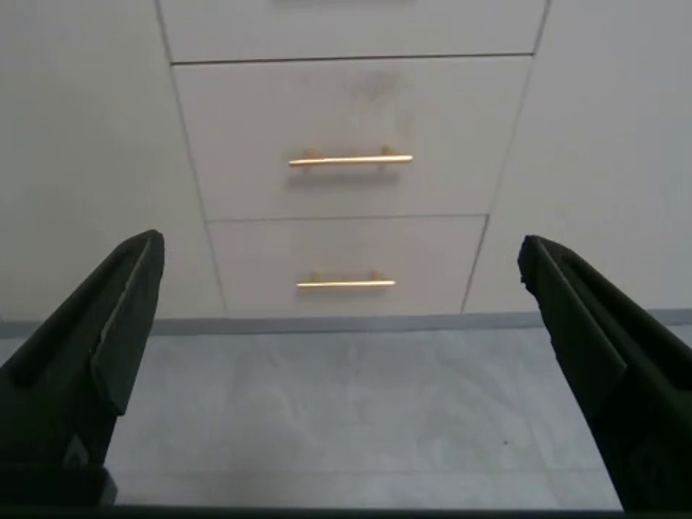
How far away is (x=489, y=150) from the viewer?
2.018 ft

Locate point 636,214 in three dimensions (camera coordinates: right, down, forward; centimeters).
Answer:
(41.9, -6.6, 71.3)

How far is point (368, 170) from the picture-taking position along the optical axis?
622 millimetres

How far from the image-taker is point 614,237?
29.27 inches

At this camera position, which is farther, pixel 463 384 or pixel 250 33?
pixel 463 384

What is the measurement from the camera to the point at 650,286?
839 mm

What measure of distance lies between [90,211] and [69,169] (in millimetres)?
70

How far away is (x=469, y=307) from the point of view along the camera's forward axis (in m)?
0.85

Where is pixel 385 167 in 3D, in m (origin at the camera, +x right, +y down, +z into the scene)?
(0.051, -0.120, 0.623)

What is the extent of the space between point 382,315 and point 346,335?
74mm

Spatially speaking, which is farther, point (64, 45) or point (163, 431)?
point (163, 431)

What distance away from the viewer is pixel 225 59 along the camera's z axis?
1.653ft

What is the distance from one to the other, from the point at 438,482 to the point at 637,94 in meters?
0.57

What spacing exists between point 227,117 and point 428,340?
50.7cm

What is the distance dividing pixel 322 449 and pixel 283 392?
0.11 metres

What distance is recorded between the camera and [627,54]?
21.28 inches

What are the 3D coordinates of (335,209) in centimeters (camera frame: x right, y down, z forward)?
(-1.6, -7.0, 66.5)

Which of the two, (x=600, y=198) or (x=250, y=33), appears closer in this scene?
(x=250, y=33)

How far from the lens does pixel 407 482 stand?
2.244 feet

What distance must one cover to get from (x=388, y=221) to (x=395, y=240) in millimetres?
40

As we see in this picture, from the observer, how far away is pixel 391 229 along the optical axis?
70.0 centimetres
